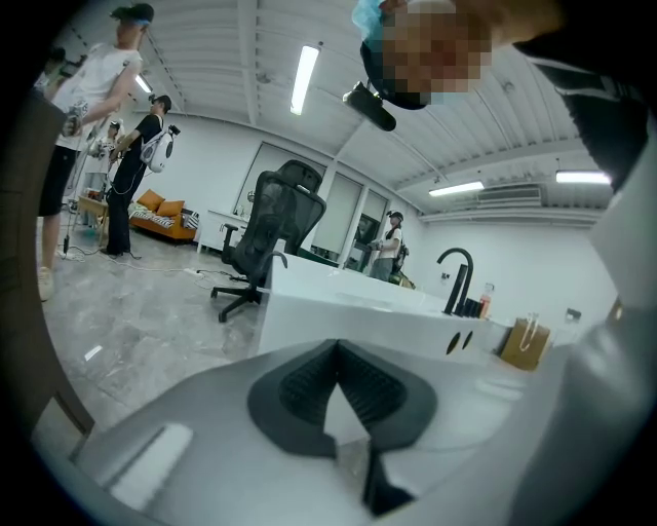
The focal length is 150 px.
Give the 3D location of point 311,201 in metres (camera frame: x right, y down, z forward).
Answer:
(-0.129, -0.405, 0.977)

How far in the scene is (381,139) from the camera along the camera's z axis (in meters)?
2.205

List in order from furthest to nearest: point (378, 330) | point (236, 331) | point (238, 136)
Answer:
point (238, 136)
point (236, 331)
point (378, 330)

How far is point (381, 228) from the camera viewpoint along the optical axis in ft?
12.678

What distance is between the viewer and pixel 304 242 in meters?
3.142

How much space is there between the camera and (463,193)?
100.82 inches

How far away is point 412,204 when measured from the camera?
3.686 metres

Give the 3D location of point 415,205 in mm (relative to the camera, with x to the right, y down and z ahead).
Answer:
(2262, -1534, 3713)

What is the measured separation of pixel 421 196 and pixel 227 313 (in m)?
4.453

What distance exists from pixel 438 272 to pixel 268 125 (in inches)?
200.15

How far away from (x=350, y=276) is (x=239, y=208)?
2.684m

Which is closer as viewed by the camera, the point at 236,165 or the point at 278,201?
the point at 278,201

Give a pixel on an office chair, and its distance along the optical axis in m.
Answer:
(272,232), 0.950 m

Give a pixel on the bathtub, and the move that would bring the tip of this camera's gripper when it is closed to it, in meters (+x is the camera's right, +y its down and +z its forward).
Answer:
(339, 317), offset (0.006, 0.040, 0.143)

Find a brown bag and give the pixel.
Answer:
(520, 344)

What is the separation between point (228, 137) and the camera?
7.648 feet

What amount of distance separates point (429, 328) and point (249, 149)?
3.887 m

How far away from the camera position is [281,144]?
9.025 ft

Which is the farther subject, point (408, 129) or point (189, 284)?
point (408, 129)

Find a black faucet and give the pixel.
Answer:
(469, 269)

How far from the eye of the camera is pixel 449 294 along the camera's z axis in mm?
3034
